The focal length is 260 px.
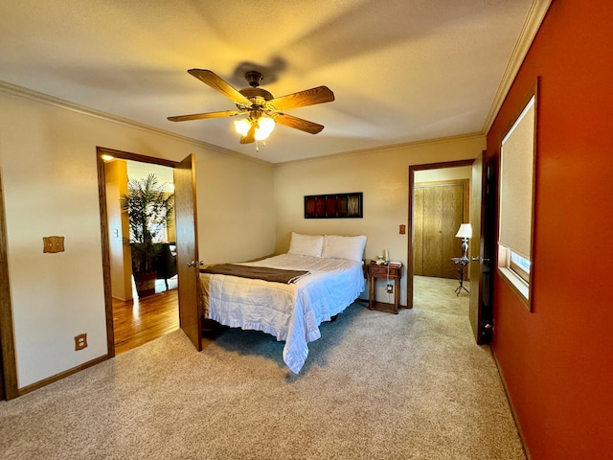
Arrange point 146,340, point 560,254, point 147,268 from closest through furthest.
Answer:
point 560,254, point 146,340, point 147,268

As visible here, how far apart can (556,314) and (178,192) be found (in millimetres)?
3259

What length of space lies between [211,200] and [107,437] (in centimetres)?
265

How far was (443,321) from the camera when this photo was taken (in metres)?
3.25

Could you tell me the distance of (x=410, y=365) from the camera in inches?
91.0

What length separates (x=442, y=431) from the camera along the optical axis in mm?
1595

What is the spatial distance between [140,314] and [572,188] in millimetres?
4589

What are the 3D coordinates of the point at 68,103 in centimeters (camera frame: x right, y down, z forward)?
(-208, -110, 224)

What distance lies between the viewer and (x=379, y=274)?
12.0 ft

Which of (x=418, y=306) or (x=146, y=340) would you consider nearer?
(x=146, y=340)

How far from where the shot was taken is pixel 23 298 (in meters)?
2.03

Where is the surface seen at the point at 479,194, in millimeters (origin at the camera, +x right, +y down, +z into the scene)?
(1783, -370, 2641)

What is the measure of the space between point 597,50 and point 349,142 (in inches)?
111

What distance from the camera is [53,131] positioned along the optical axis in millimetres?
2188

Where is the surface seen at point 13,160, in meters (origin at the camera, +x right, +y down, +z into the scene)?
(-2.27, -0.54, 1.99)

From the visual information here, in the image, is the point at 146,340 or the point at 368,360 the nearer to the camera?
the point at 368,360

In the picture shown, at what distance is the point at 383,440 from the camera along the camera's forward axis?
154 centimetres

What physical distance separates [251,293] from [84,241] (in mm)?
1611

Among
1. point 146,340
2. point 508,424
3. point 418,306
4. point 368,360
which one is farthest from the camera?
point 418,306

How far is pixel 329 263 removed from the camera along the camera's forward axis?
3.58 m

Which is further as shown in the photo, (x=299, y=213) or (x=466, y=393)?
(x=299, y=213)

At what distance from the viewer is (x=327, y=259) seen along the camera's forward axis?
152 inches

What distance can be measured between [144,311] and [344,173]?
12.2 feet
